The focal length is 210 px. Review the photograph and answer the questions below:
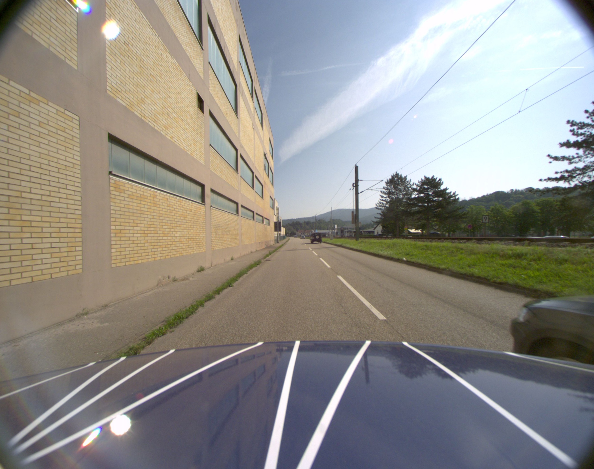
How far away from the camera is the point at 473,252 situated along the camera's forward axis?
8233mm

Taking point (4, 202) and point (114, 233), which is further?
point (114, 233)

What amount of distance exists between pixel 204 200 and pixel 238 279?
12.9 feet

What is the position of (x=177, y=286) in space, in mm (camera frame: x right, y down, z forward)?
(-3896, 1607, 6722)

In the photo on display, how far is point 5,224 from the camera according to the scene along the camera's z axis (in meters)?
2.95

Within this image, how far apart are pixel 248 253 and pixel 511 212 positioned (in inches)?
3135

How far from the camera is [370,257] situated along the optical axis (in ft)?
46.1

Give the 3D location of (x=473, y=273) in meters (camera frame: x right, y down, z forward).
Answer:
(5.61, 1.16, 6.69)

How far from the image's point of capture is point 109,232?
4.56m

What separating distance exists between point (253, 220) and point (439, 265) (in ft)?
50.2

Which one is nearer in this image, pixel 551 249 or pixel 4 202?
pixel 4 202

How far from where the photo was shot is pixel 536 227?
64.1 meters

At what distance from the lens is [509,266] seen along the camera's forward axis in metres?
6.34

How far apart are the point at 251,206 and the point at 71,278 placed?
1507 cm

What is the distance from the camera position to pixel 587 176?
1751 cm

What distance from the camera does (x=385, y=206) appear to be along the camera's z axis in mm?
52463

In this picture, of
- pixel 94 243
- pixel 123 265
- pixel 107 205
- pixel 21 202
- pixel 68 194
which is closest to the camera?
pixel 21 202

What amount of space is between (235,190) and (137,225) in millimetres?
8906

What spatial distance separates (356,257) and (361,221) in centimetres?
1320

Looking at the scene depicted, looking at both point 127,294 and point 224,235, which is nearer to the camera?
point 127,294

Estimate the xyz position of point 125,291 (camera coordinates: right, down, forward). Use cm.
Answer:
(-413, 131, 498)

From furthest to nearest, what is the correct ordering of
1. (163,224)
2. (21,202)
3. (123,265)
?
1. (163,224)
2. (123,265)
3. (21,202)

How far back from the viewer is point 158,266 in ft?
20.1
